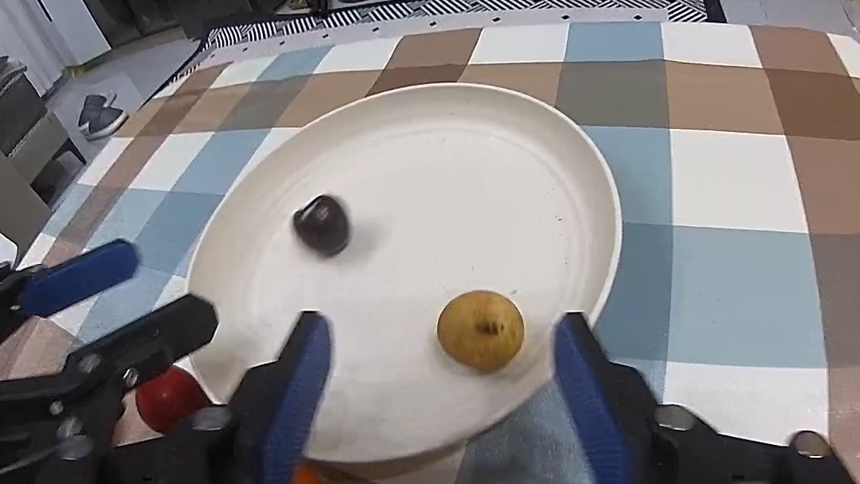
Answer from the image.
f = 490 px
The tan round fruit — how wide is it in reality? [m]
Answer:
~0.030 m.
